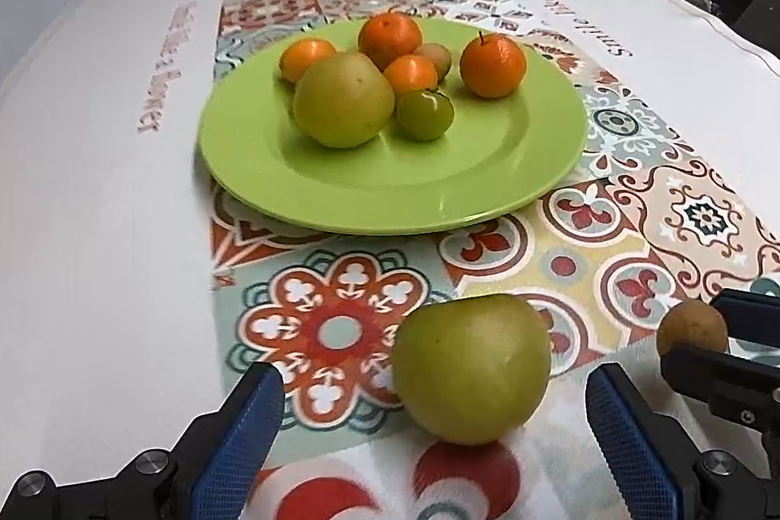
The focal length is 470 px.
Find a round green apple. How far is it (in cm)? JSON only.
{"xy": [471, 368], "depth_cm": 12.2}
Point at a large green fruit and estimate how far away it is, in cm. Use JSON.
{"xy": [344, 100], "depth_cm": 20.9}
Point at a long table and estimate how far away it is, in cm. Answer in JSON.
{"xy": [61, 201], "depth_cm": 21.7}
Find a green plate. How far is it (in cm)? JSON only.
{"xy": [395, 193], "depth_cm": 20.7}
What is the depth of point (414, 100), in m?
0.232
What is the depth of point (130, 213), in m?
0.212
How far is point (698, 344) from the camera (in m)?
0.134
